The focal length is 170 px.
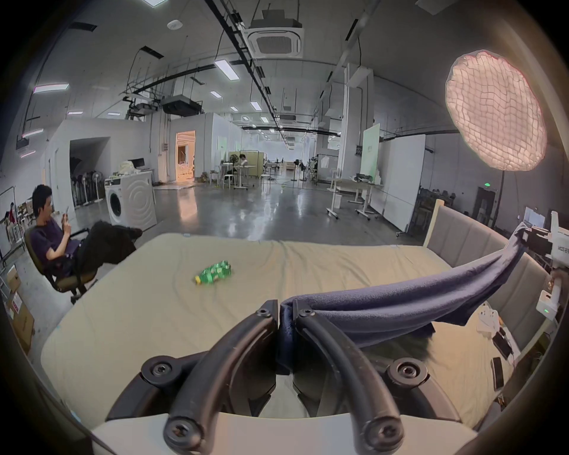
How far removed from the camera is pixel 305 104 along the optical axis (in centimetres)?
608.7

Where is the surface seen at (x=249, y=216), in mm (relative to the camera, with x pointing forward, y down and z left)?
(2939, -205, 625)

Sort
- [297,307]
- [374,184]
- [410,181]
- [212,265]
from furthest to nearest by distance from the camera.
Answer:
[374,184] → [410,181] → [212,265] → [297,307]

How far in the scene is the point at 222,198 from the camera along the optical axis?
4037 mm

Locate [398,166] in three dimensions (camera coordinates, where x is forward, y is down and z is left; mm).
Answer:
(2716, -1229, -2253)

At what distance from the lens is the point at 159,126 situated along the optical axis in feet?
15.354

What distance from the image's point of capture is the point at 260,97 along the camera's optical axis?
18.275ft

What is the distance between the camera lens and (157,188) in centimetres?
503.6

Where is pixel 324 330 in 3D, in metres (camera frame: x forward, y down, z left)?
(0.068, 0.047, -0.019)

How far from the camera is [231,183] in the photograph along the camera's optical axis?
5463 mm

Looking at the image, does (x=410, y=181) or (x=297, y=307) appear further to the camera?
(x=410, y=181)

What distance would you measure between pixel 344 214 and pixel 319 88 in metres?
5.741

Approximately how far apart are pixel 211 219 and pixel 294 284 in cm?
242.2

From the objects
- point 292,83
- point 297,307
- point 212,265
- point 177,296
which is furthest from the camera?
point 292,83

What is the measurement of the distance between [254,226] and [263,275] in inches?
74.01

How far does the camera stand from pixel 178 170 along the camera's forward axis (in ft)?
19.852

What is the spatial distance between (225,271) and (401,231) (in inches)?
119.73

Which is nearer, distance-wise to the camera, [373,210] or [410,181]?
[410,181]

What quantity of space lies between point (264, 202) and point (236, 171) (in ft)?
8.410

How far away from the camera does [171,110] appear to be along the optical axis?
4.432m

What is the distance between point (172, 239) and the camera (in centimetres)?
91.9

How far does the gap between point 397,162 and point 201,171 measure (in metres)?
6.665

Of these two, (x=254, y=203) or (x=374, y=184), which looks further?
(x=254, y=203)
